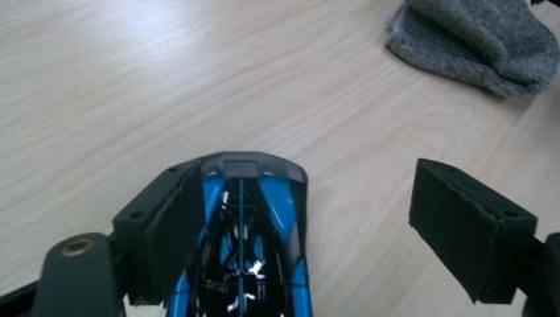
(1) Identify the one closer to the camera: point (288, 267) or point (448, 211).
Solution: Point (448, 211)
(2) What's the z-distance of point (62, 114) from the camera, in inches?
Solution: 7.3 in
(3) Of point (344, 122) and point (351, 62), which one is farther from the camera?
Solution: Point (351, 62)
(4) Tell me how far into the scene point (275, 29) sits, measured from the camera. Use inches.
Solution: 10.0 in
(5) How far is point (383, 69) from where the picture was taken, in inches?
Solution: 9.8 in
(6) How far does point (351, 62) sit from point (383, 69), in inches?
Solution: 1.1 in
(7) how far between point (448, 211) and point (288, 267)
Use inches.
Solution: 3.1 in
